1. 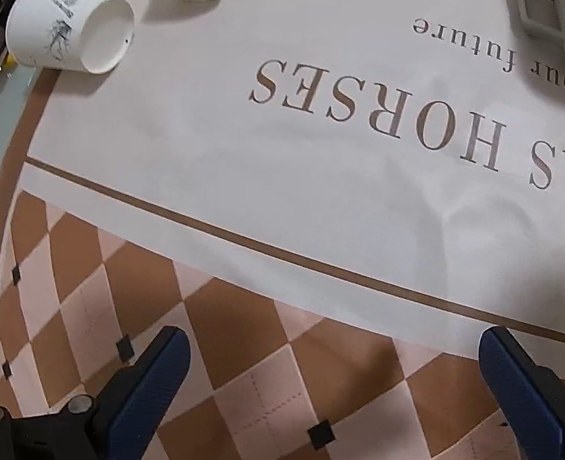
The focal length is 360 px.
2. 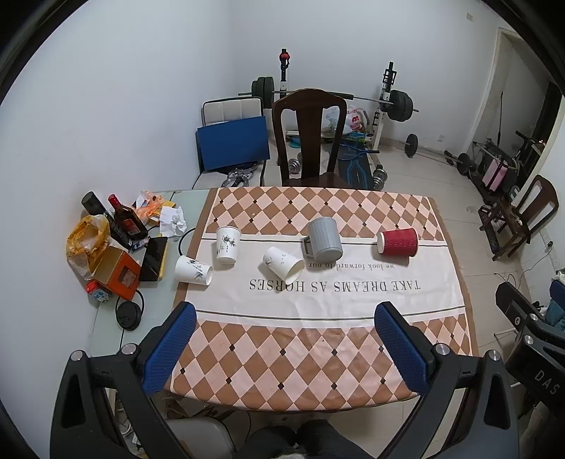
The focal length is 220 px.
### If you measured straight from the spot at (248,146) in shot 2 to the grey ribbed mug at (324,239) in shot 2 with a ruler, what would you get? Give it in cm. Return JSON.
{"estimate_cm": 95.8}

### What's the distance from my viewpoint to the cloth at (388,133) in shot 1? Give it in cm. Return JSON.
{"estimate_cm": 16.7}

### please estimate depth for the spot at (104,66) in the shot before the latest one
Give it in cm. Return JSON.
{"estimate_cm": 20.0}

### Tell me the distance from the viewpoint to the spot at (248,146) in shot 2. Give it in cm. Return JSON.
{"estimate_cm": 123.0}

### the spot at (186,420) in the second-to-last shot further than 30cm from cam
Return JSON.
{"estimate": false}

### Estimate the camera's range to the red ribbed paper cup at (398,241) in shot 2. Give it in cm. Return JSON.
{"estimate_cm": 52.9}

